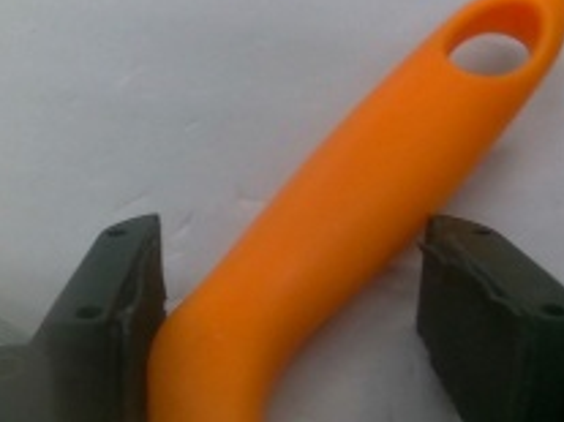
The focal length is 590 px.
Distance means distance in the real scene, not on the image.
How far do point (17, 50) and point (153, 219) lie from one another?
2.81 inches

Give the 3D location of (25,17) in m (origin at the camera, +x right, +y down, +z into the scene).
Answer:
(-0.062, -0.047, 0.140)

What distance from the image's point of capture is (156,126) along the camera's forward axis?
0.126 meters

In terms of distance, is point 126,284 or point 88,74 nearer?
point 126,284

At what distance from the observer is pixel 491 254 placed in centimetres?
8.2

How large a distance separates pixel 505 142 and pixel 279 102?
0.049 m

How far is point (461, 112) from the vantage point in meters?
0.096

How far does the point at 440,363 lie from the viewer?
3.88 inches

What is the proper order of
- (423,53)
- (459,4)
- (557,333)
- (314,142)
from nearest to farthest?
(557,333), (423,53), (314,142), (459,4)

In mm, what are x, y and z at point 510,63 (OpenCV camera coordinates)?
(51, -33, 139)

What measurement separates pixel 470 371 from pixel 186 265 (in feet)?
0.180

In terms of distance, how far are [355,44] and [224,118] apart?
37mm

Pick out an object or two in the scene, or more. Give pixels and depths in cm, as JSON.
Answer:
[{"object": "orange handle", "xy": [344, 240], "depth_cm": 8.8}]

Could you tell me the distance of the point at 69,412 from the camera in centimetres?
6.8

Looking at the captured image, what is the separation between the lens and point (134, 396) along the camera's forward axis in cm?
7.2

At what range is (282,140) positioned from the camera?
12.7 cm

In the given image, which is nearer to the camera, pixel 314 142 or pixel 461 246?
pixel 461 246

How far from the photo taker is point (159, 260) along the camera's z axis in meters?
0.091
